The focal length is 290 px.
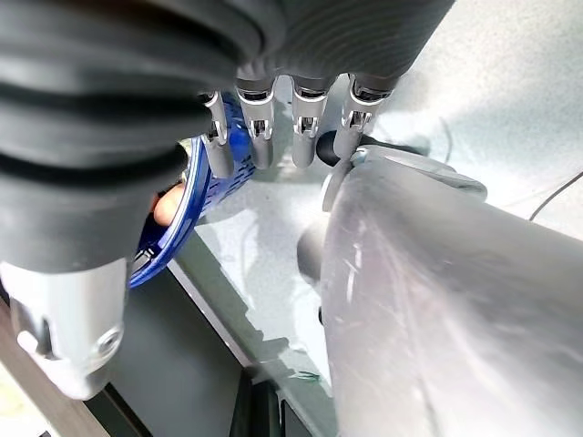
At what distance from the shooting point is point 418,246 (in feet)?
0.273

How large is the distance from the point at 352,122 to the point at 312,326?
63.3cm

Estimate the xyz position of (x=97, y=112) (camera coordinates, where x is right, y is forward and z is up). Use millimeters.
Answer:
(-26, 43, 18)

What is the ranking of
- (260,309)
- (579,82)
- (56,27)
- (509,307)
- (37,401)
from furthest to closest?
1. (260,309)
2. (579,82)
3. (37,401)
4. (509,307)
5. (56,27)

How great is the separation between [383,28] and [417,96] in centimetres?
55.6

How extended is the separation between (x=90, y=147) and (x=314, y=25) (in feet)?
0.176

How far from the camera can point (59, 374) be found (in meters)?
0.065

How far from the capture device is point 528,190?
20.86 inches

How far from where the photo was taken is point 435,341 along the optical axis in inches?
2.48

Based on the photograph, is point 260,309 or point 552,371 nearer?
point 552,371

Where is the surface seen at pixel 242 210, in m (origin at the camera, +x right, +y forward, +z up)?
(-0.081, 0.687, 0.056)

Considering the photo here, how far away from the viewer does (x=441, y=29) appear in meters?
0.497

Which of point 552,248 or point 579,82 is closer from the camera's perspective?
point 552,248

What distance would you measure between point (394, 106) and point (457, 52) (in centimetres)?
12.6

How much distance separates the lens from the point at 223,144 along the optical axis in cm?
15.1

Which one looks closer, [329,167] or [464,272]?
[464,272]

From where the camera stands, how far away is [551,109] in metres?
0.489

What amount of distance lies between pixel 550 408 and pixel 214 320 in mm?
806

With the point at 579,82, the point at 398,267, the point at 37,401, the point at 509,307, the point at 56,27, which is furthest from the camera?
the point at 579,82

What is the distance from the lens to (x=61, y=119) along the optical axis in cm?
4.1

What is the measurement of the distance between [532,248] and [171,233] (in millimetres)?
276

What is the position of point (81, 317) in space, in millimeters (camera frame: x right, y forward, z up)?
(-38, 57, -16)

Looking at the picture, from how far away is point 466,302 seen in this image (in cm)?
6.4
